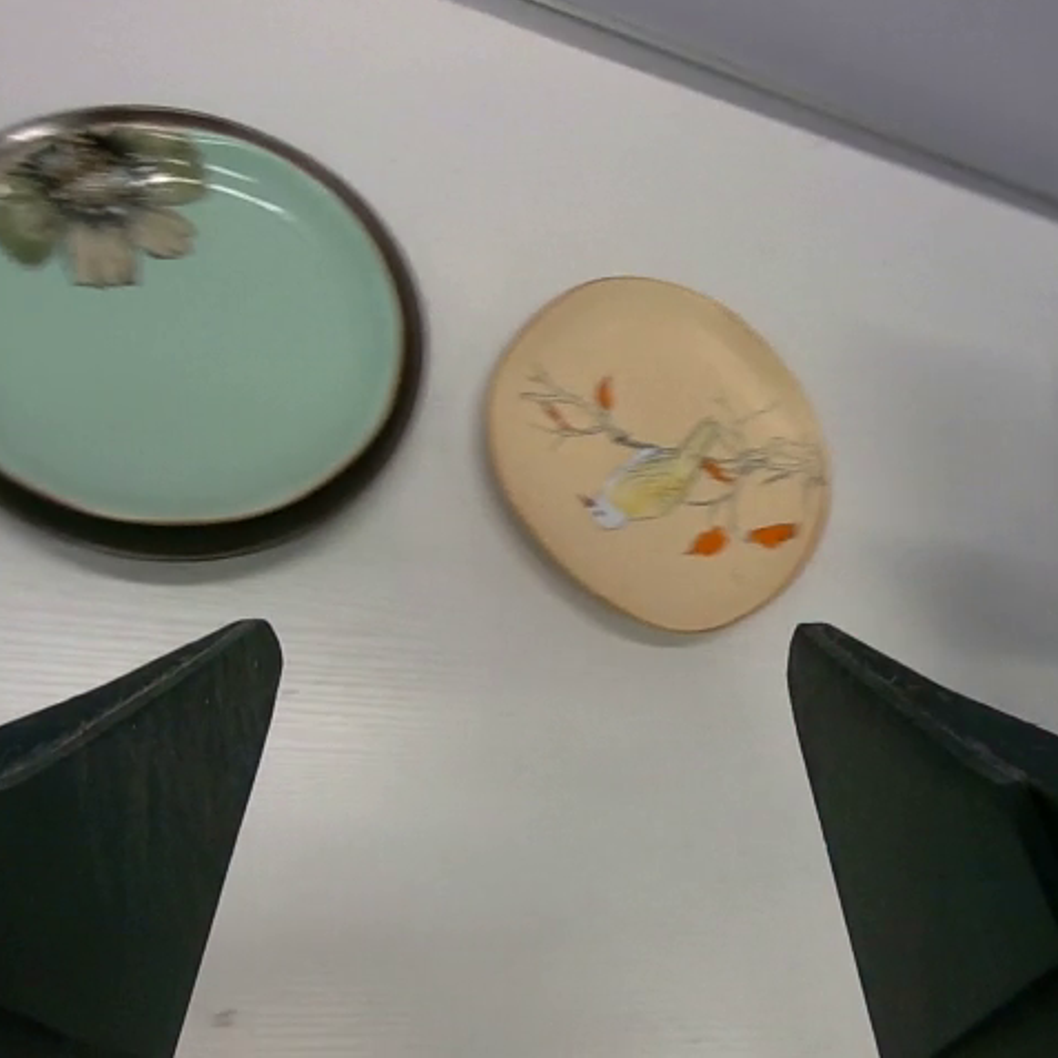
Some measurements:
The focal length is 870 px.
Q: teleop here, will the cream bird-painted plate @ (655,442) fit between the pads at 9 cm open? True or false?
A: false
Q: The cream bird-painted plate @ (655,442) — depth in centimeters? Leave out the unit.
A: 48.2
Q: In three-dimensional space, how far apart are the cream bird-painted plate @ (655,442) and the dark-rimmed mint-green round plate @ (154,320) in centimeters? Leave out the unit.
A: 25.8
Q: Need depth of the dark-rimmed mint-green round plate @ (154,320) from the camera. In centimeters, please. Leave out the unit.
A: 39.2
